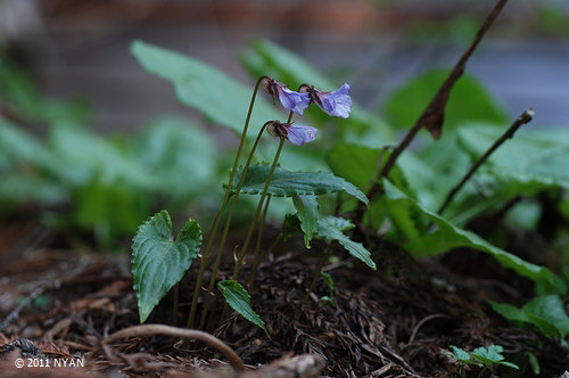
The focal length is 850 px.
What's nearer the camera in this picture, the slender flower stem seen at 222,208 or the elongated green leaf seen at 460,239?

the slender flower stem

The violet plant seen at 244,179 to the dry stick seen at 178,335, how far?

75 mm

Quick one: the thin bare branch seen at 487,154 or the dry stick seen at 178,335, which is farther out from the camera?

the thin bare branch

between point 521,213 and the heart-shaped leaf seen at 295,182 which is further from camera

point 521,213

